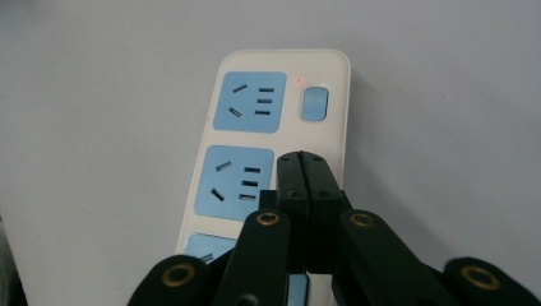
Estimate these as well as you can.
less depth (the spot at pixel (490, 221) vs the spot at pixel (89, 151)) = spot at pixel (490, 221)
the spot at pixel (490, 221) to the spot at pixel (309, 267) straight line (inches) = 4
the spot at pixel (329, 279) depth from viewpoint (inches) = 4
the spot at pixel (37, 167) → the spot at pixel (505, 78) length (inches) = 12
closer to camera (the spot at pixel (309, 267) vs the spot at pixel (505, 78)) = spot at pixel (309, 267)
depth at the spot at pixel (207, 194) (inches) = 5
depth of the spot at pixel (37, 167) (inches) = 8
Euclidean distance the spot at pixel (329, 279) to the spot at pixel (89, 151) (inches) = 7
